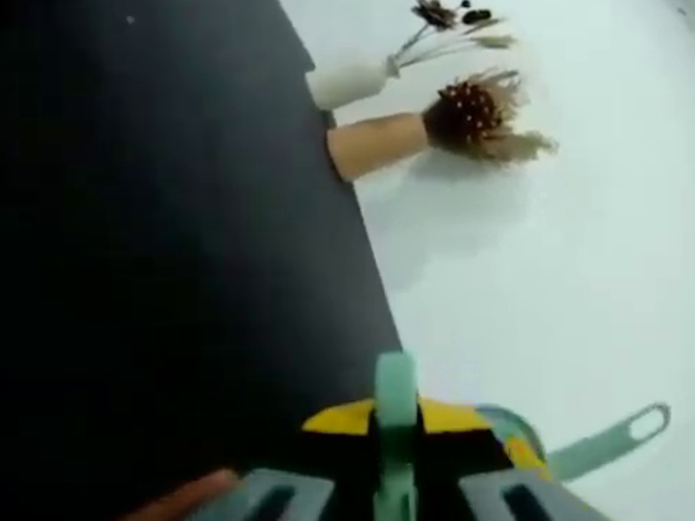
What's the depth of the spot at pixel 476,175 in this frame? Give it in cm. approx. 50.0cm
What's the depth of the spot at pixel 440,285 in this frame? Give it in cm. approx. 51.9cm
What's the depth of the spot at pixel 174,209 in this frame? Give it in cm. approx. 10.1cm
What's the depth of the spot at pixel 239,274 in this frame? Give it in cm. approx. 13.6cm
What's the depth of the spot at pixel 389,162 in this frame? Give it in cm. approx. 42.1cm
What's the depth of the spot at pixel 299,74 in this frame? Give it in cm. approx. 35.6cm
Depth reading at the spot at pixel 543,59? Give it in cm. approx. 45.0cm
